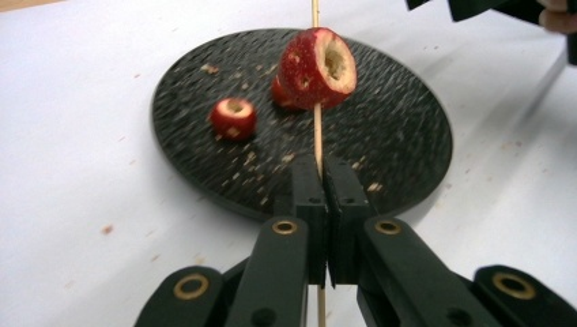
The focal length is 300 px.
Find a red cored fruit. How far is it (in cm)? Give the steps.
Location: (317, 67)
Opposite edges: (294, 37), (339, 102)
Apparent size = sqrt((339 - 294)^2 + (102 - 37)^2) = 79 px
Actual size: about 2.4 cm
Distance from the camera = focal length * actual size / apparent size = 300 * 2.4 / 79 = 9.1 cm
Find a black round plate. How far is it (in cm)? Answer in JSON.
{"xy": [385, 128], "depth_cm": 21.6}
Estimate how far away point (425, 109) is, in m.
0.22
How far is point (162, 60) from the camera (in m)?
0.26
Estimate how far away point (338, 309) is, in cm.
14.0
